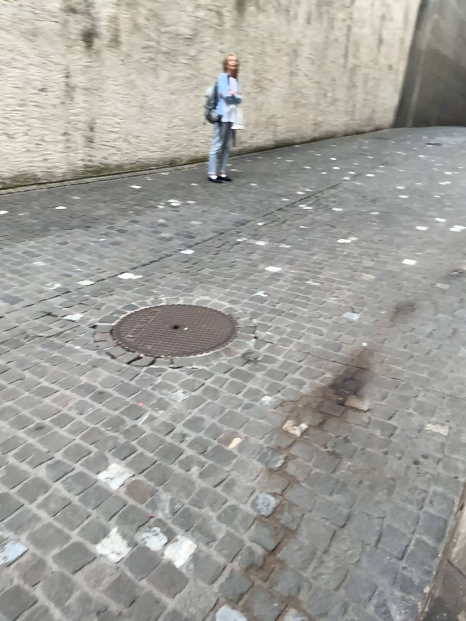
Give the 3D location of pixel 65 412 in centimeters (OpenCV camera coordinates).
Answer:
(-71, 46, 219)

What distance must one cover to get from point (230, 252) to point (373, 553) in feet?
9.95

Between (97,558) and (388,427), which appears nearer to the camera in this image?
(97,558)

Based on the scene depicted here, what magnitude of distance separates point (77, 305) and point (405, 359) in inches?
78.3

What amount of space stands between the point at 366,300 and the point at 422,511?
1834 millimetres

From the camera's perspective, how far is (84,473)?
186 centimetres

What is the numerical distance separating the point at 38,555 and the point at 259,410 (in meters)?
1.08

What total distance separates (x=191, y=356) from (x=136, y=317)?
56 cm

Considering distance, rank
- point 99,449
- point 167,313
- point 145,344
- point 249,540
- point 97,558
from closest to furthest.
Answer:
point 97,558 < point 249,540 < point 99,449 < point 145,344 < point 167,313

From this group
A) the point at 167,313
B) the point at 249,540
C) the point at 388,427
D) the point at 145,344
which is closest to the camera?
the point at 249,540

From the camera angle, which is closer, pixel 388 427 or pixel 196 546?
pixel 196 546

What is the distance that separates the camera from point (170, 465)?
1946 mm

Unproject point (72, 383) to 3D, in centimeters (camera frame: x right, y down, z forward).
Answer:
(-75, 37, 242)

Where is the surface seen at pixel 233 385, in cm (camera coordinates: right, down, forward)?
(0, 40, 248)

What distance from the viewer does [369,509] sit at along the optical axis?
182cm

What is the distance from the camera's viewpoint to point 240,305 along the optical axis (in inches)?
132

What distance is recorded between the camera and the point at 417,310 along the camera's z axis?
3326mm

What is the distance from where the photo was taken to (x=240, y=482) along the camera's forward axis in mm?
1895

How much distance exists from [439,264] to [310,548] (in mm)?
3098

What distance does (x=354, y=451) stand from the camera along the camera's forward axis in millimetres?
2076

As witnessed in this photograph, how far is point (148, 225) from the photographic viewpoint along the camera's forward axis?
495 centimetres

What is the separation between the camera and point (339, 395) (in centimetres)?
243

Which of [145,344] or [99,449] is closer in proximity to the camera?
[99,449]
